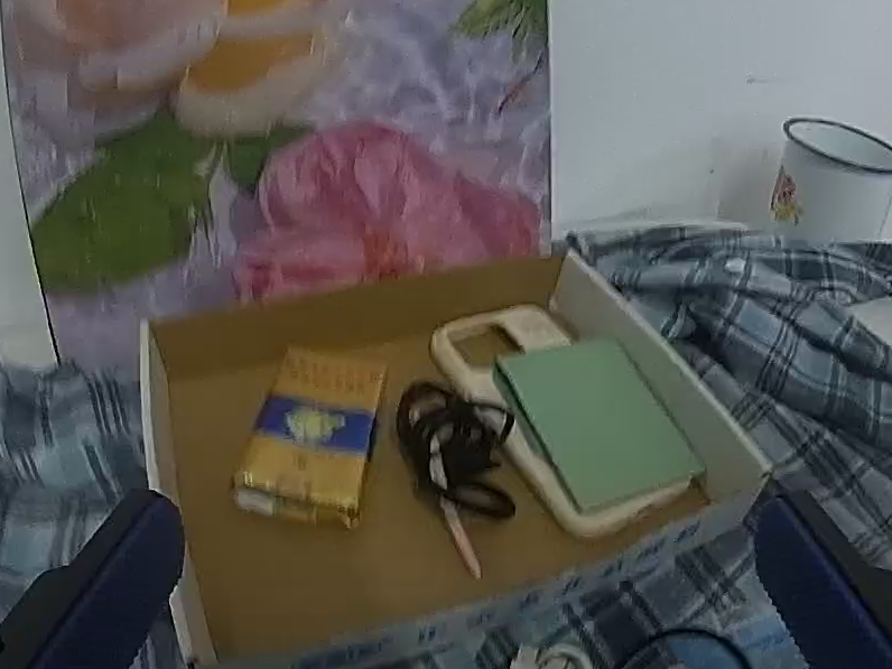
1. If the white enamel mug were knocked directly away from the gold-blue packet at (x=309, y=440), would it slide toward the left or right edge of the picture?
right
2. To push the gold-blue packet at (x=309, y=440) off the nearer of the photo's left and right edges, which side of it do I poke, left or right?
right
3. Which way should the camera pan to push the white enamel mug out of the frame as quickly as possible: left or right?
left
4. Someone ordered these by distance from the lens, farthest first: the white enamel mug, then the gold-blue packet at (x=309, y=440). Is that correct or wrong?
correct
